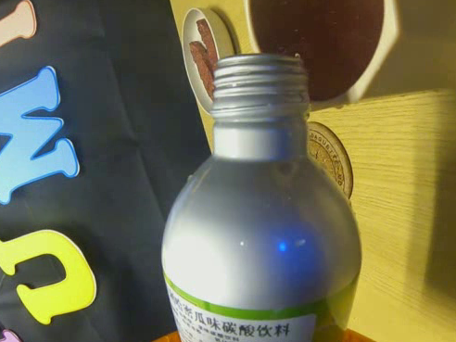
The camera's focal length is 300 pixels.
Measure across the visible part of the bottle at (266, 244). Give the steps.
True size ≈ 5.8 cm
Edge pixels: (163, 267), (355, 225)
Size in the image = sqrt((355 - 163)^2 + (267 - 225)^2) = 197 px
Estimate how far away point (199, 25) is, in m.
0.367
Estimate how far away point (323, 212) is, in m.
0.081
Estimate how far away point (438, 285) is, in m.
0.202
